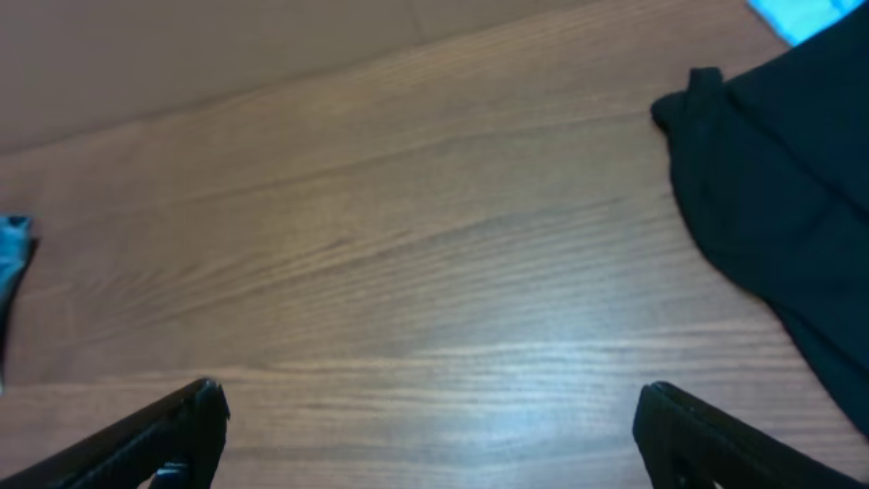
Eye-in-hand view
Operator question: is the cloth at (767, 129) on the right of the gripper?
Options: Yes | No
Yes
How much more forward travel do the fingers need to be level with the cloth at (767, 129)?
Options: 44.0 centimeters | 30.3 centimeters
30.3 centimeters
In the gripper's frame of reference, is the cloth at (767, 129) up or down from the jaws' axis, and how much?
up 0.6 centimeters
